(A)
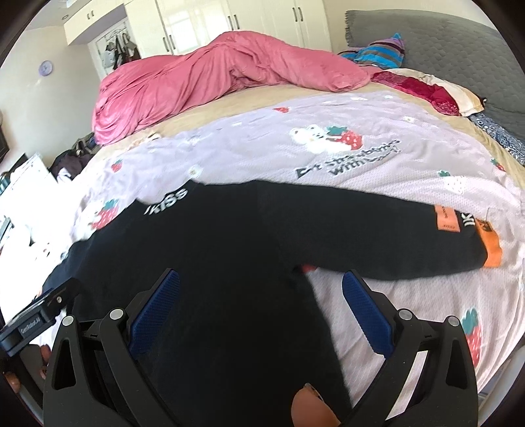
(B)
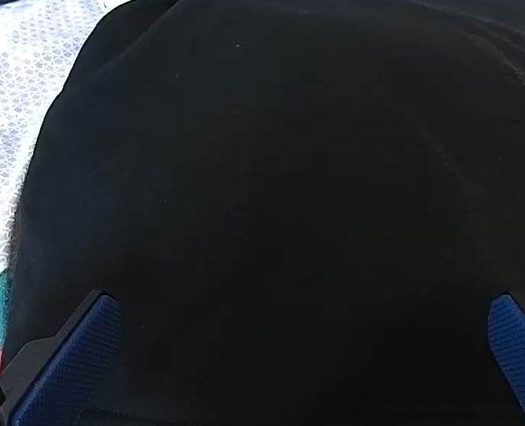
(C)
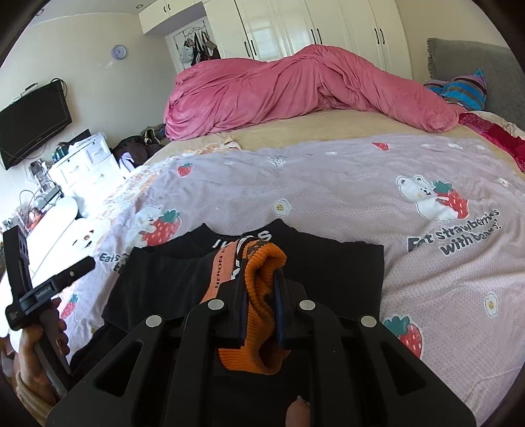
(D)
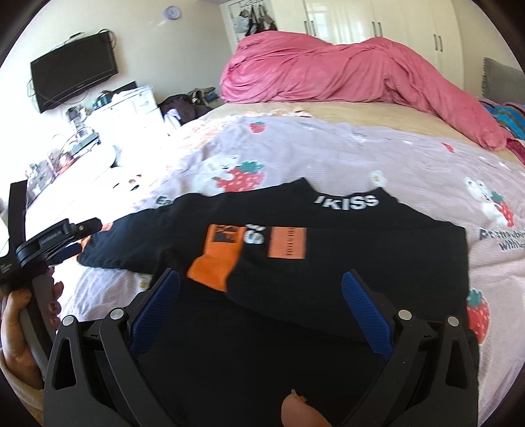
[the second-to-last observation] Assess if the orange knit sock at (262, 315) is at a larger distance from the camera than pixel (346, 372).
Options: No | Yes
Yes
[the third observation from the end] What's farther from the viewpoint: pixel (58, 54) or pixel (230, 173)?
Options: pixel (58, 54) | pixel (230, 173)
pixel (58, 54)
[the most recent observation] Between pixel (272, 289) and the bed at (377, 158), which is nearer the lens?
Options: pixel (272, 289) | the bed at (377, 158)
pixel (272, 289)
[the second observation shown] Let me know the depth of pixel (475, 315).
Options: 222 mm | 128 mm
128 mm
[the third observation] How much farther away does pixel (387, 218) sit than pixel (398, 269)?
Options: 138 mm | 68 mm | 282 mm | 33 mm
68 mm
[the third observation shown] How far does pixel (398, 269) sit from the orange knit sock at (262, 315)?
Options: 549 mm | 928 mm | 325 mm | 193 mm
193 mm
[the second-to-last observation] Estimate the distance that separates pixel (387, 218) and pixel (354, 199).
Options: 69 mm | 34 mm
69 mm
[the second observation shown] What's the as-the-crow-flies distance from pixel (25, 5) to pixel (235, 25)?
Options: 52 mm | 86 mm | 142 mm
142 mm
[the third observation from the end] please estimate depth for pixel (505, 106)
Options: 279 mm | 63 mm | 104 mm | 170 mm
170 mm
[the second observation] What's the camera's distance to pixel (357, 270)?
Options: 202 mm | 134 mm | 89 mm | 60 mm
134 mm
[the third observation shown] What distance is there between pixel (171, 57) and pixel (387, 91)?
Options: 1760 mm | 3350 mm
3350 mm
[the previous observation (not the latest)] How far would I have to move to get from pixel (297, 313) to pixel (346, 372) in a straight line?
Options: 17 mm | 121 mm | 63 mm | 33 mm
33 mm
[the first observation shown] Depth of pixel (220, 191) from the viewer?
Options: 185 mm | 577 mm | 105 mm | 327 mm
327 mm
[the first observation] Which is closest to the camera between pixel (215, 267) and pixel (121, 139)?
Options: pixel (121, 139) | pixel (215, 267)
pixel (215, 267)
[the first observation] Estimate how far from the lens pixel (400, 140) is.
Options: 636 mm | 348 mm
348 mm
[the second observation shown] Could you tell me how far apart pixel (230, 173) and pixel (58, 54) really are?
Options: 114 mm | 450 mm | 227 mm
114 mm
